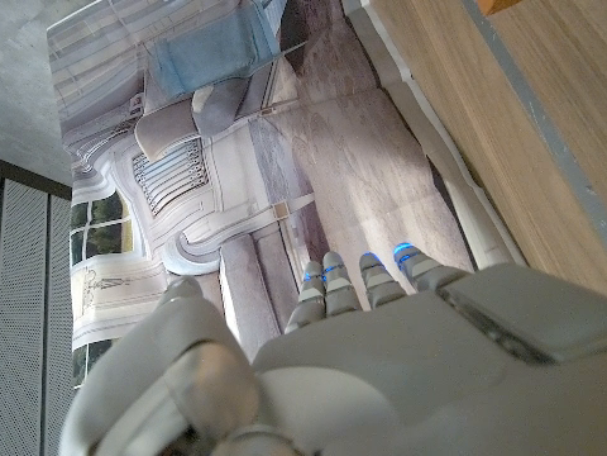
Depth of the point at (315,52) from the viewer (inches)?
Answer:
23.7 inches
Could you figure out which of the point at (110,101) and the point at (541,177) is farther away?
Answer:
the point at (110,101)
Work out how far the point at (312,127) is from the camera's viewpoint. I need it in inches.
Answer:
19.2 inches
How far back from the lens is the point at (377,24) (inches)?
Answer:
24.1 inches
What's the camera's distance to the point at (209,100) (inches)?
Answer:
23.7 inches
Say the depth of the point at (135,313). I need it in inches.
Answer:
22.8 inches
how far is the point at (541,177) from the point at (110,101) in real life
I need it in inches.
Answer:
37.8 inches
